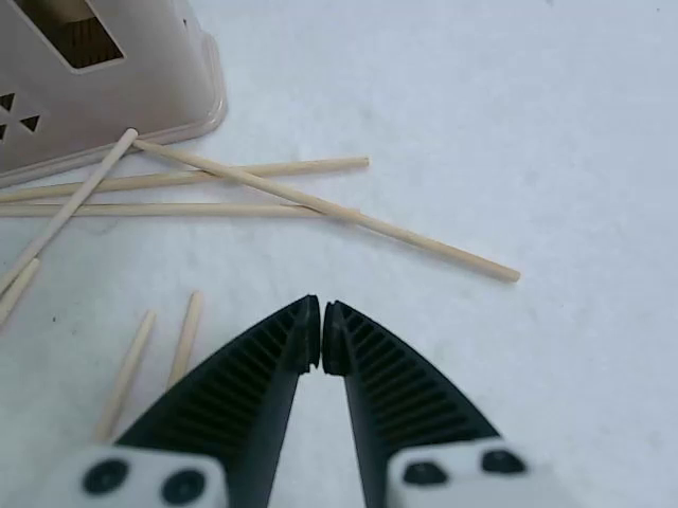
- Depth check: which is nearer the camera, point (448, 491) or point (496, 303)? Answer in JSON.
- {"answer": "point (448, 491)"}
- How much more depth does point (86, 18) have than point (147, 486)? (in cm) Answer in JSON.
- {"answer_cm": 10.9}
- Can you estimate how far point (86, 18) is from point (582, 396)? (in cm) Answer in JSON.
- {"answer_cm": 23.5}
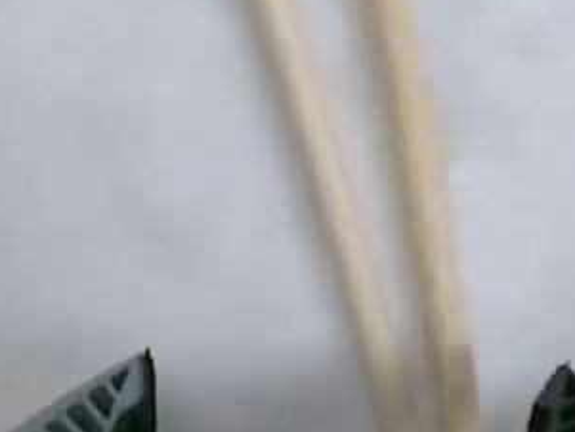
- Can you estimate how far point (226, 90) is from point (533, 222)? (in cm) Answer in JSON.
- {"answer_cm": 5.2}
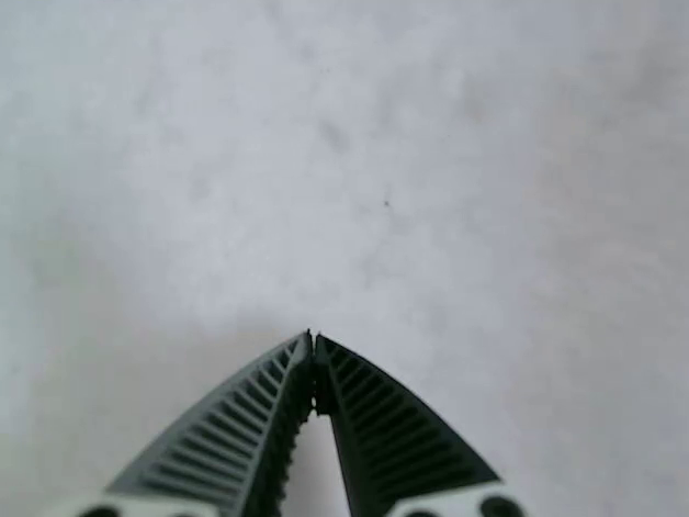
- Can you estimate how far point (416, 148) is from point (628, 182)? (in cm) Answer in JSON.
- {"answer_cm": 6.2}
